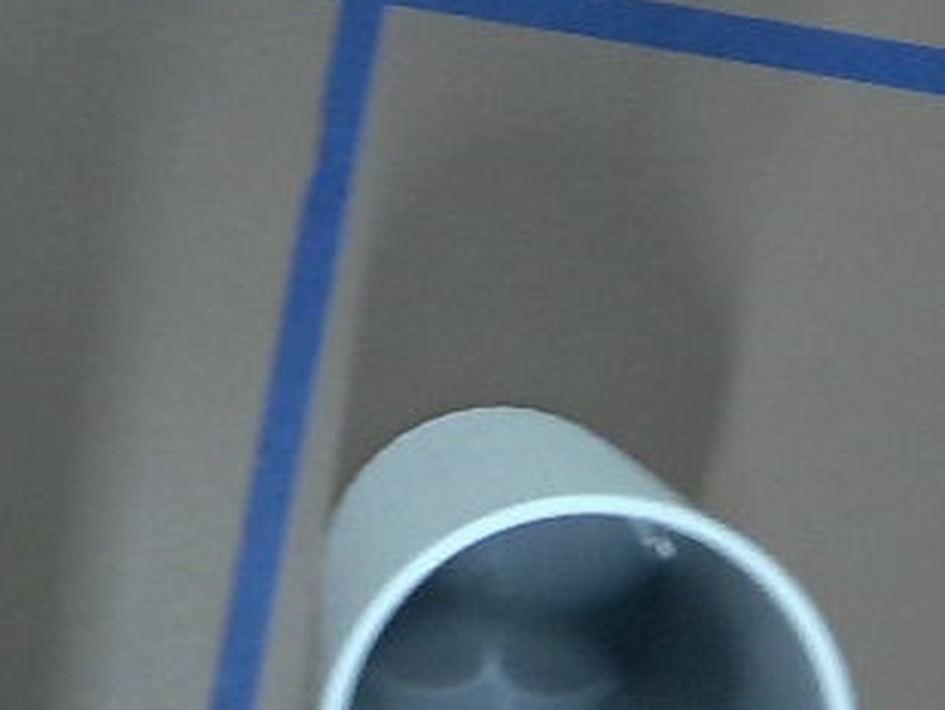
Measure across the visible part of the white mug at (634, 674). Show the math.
Physical size ≈ 8.0 cm
Edge pixels: (327, 674), (845, 674)
Size in pixels = 845 - 327 = 518 px
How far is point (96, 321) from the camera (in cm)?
31.4
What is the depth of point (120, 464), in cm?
31.5
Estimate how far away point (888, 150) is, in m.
0.310
